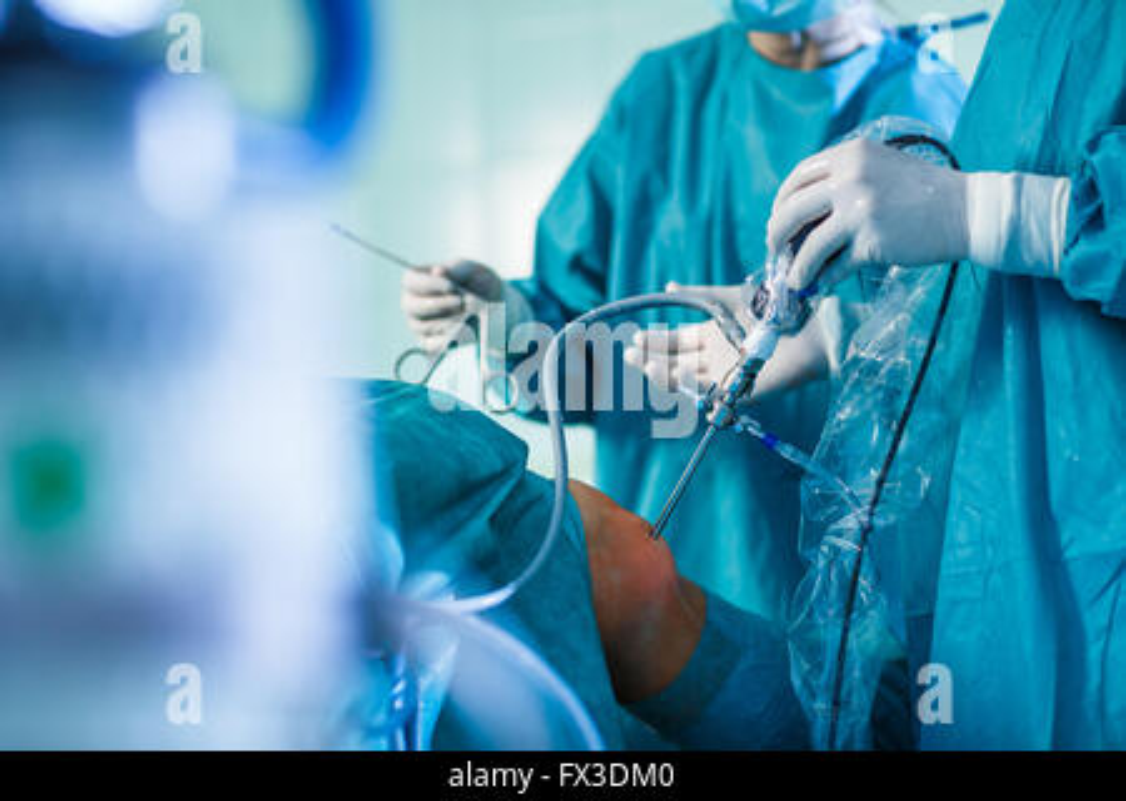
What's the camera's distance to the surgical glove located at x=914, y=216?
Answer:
around 1.058m
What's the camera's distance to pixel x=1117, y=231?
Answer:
around 0.994m
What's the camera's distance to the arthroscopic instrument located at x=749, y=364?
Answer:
around 1.039m
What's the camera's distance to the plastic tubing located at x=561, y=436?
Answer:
around 0.970m
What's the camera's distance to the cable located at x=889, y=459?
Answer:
around 1.084m
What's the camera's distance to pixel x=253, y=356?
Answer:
around 0.940m
